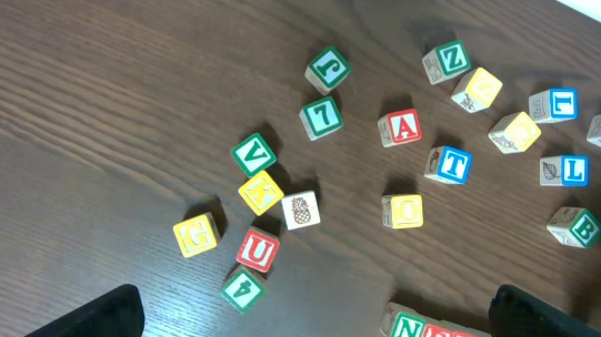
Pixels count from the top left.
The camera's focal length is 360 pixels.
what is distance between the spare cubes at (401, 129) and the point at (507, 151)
12.7 centimetres

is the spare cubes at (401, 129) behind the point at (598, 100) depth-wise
no

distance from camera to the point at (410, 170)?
36.7 centimetres

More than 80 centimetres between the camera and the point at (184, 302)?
no

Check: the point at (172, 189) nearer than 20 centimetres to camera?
no

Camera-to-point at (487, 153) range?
37.5 centimetres

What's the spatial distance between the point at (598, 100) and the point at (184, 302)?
49.0 centimetres

